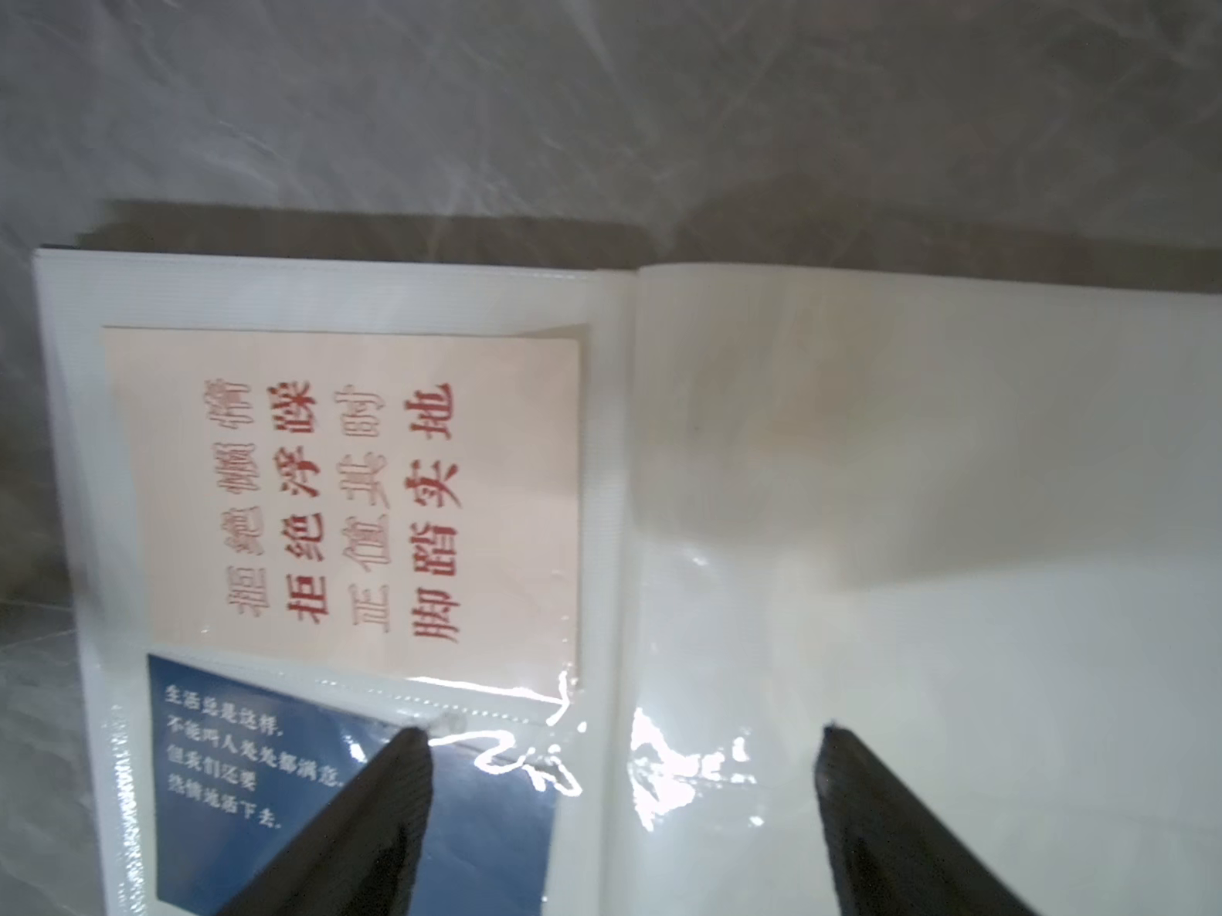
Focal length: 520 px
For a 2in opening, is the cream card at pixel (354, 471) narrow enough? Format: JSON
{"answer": false}
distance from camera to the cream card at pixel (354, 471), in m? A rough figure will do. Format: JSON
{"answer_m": 0.14}
